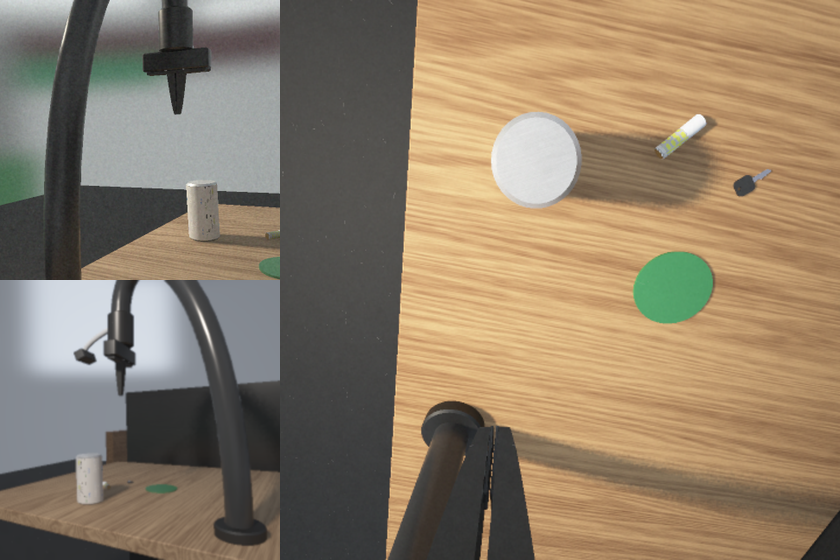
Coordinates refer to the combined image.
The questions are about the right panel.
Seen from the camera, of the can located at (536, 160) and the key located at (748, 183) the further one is the key.
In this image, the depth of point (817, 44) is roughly 32 centimetres.
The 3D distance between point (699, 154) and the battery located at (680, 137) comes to 4 centimetres.
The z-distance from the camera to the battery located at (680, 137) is 33 centimetres.
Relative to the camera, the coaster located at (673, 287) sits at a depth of 40 centimetres.
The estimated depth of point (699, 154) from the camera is 35 centimetres.
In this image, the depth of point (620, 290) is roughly 40 centimetres.
